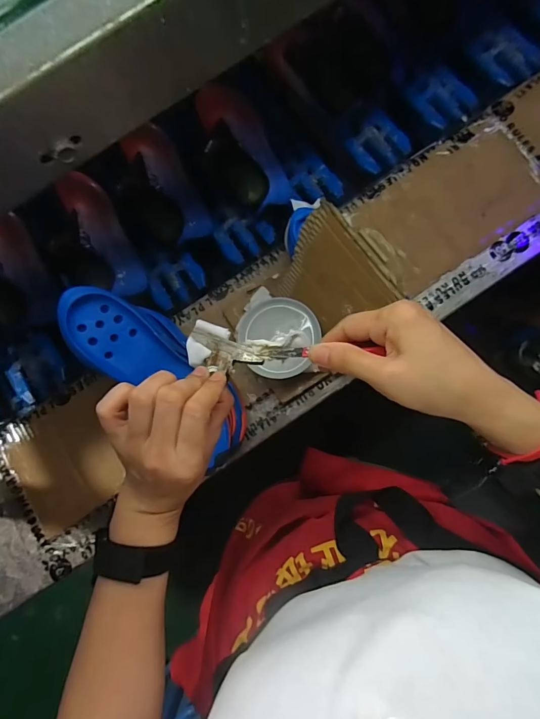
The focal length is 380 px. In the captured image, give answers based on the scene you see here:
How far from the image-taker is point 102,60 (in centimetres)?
25.0

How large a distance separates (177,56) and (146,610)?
1.333ft

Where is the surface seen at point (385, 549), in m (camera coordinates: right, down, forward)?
(0.103, 0.169, 0.342)

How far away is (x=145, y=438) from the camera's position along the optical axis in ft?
0.824

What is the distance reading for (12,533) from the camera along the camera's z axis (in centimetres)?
58.3

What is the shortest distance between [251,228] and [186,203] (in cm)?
11.1

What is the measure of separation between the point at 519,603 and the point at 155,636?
0.250 m

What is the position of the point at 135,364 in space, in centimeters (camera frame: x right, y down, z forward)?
(-16.2, 0.6, 46.3)

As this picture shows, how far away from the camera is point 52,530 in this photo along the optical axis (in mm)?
579

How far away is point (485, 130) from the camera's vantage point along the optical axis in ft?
2.014

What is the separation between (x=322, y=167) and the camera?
0.663m

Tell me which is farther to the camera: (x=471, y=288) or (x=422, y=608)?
(x=471, y=288)

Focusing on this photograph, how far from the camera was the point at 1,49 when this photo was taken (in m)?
0.237

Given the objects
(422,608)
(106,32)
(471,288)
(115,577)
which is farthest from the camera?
(471,288)

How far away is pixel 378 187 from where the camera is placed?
2.001 feet

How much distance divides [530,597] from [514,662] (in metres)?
0.032

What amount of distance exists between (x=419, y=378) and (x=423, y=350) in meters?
0.017

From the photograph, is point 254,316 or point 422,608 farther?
point 254,316

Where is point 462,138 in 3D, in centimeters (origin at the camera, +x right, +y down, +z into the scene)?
(30.9, -35.5, 61.5)

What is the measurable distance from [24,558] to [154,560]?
0.391 metres

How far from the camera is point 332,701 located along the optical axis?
0.540ft

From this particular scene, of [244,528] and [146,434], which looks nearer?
[146,434]

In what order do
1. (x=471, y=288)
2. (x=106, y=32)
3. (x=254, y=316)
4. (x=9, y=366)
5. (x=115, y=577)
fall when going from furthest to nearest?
(x=9, y=366) > (x=471, y=288) > (x=254, y=316) > (x=115, y=577) > (x=106, y=32)
